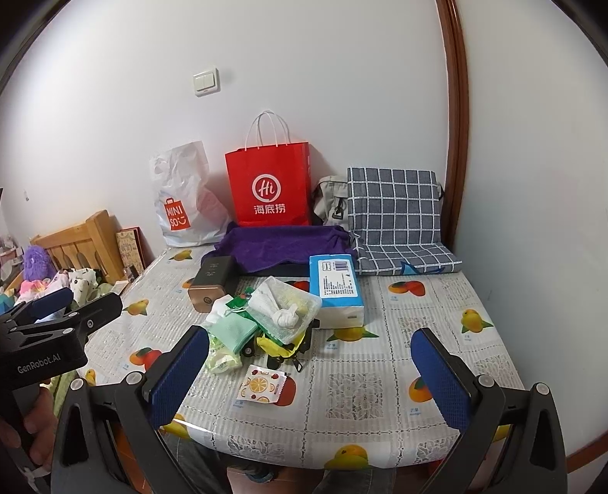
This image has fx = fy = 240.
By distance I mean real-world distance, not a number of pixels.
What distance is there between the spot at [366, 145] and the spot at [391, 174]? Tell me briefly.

Looks like 0.157 m.

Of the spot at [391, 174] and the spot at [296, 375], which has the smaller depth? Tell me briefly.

The spot at [296, 375].

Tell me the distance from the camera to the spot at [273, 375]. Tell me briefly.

About 0.316 m from the camera.

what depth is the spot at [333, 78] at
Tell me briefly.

The depth is 0.588 m.

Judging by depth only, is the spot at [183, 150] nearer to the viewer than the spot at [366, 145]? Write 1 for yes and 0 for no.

1

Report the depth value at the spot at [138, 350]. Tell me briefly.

Close to 0.351 m.

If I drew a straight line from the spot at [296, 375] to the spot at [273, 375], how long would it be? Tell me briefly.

About 0.035 m.

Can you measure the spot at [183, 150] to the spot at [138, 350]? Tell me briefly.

roughly 0.513 m

